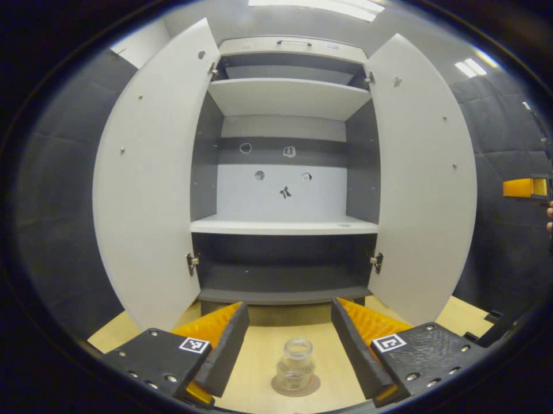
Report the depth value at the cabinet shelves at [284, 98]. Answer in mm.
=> 519 mm
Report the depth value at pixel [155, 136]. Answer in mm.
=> 254 mm
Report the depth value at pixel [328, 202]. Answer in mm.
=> 719 mm
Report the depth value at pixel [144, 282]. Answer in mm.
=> 219 mm
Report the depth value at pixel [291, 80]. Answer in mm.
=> 411 mm
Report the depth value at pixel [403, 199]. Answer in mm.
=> 334 mm
